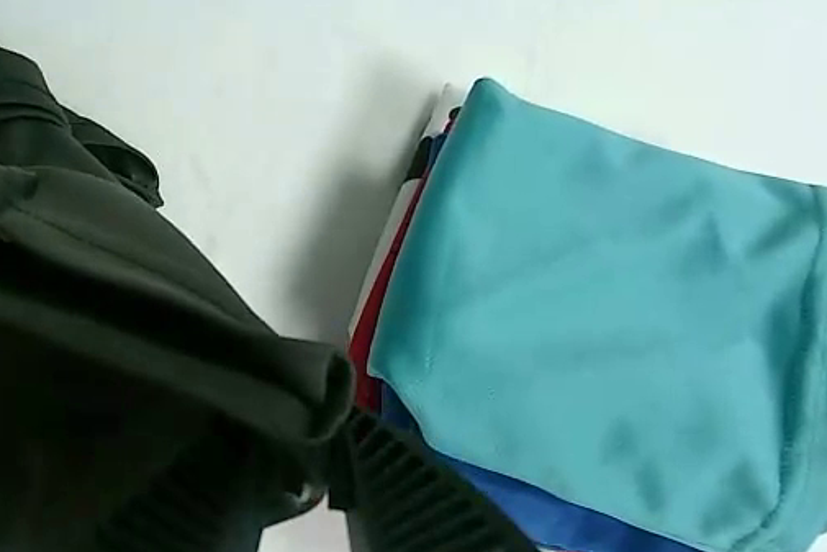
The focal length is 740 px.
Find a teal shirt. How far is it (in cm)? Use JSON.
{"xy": [616, 325], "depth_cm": 24.6}
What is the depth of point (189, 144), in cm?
29.9
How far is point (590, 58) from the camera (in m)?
0.344
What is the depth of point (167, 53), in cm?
30.3
